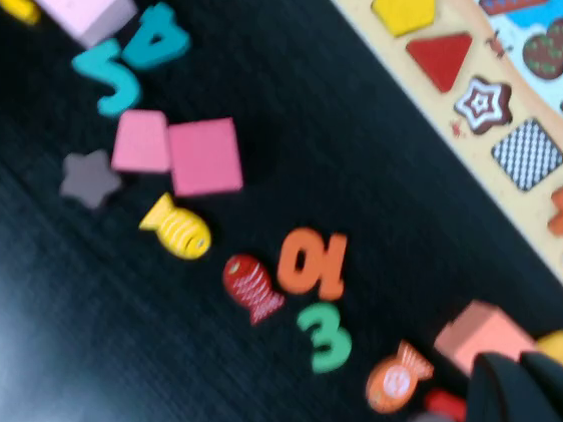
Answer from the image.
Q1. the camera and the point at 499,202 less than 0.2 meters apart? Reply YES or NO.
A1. NO

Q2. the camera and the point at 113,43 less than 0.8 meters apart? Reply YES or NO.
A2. YES

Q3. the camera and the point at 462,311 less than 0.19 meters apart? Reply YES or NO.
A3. NO

